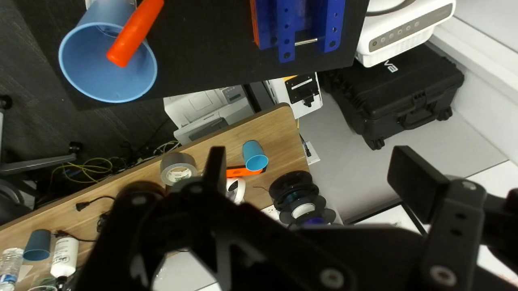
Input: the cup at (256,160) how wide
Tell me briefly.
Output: Roughly 70 mm.
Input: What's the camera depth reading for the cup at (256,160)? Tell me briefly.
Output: Roughly 1031 mm.
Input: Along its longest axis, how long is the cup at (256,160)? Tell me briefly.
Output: Best guess, 108 mm.
